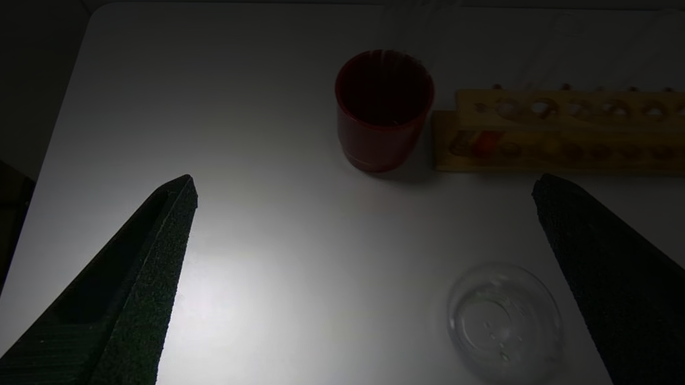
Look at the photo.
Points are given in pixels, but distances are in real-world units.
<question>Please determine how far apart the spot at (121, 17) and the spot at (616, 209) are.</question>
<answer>57.8 centimetres</answer>
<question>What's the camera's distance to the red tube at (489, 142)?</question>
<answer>40.1 centimetres</answer>
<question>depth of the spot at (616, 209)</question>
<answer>41.8 centimetres</answer>
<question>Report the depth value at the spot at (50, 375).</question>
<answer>6.4 centimetres</answer>
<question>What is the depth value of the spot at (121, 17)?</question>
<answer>51.4 centimetres</answer>
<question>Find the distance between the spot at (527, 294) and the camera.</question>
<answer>38.0 centimetres</answer>
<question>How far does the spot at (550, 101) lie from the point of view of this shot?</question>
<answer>35.9 centimetres</answer>
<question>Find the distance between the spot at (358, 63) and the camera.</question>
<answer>37.6 centimetres</answer>
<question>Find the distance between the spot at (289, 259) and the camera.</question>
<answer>39.4 centimetres</answer>
